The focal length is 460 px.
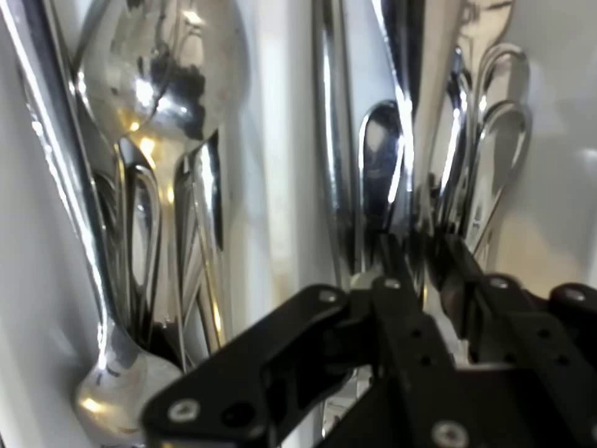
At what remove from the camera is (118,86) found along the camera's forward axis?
0.485 ft

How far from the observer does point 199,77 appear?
148 millimetres

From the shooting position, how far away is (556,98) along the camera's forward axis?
0.142 meters

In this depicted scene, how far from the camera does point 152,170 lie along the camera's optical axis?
159mm

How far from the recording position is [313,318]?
0.111 m

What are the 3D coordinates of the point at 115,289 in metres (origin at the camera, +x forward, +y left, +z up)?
(0.176, 0.067, -0.024)

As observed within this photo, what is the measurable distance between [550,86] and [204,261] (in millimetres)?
136

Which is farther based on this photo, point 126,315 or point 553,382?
point 126,315

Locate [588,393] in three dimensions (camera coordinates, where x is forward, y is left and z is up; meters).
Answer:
(0.073, -0.049, -0.029)

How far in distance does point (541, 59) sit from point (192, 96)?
0.375 feet

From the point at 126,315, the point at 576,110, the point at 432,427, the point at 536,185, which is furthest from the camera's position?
the point at 126,315

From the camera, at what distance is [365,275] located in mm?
173

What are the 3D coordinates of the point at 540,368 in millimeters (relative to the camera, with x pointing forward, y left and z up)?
(83, -46, -28)

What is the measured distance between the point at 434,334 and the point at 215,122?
0.324 feet

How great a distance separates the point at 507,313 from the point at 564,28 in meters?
0.095

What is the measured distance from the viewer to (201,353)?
0.191 m

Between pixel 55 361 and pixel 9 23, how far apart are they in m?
0.114

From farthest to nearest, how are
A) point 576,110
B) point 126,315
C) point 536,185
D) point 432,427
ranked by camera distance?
point 126,315, point 536,185, point 576,110, point 432,427

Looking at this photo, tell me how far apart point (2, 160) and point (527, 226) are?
175 mm

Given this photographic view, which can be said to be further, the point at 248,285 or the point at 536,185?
the point at 248,285

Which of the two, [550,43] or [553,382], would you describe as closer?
[553,382]

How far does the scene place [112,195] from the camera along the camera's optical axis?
165 mm

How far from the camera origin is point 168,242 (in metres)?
0.171
